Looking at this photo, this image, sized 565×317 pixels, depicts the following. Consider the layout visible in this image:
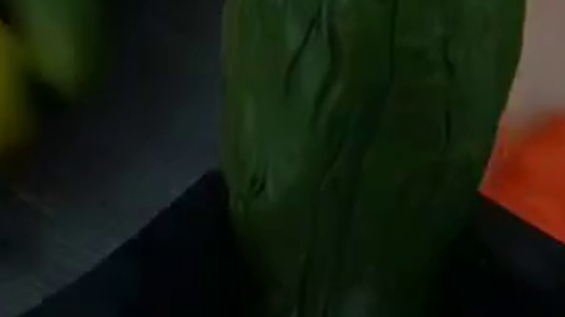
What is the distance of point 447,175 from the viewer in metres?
0.078

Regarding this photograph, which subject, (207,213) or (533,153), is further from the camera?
(533,153)

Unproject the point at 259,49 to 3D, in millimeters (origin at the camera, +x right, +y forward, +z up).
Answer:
(-3, 76, 13)

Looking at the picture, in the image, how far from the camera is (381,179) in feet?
0.250

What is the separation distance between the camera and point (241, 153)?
82 millimetres

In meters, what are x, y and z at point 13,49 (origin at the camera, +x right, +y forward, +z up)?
(-0.107, 0.253, 0.044)

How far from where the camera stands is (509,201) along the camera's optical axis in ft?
0.883

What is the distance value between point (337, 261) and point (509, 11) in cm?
3.6

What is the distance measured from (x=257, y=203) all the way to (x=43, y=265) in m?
0.245

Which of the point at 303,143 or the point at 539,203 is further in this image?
the point at 539,203

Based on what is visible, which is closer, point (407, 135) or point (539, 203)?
point (407, 135)

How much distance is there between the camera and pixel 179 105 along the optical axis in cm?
29.8

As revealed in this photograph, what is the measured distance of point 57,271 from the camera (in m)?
0.298

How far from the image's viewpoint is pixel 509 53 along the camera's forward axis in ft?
0.243

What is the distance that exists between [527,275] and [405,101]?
2.3 centimetres

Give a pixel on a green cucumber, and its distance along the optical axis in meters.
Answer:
(377,27), 0.069 meters

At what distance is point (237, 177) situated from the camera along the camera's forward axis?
0.084 metres
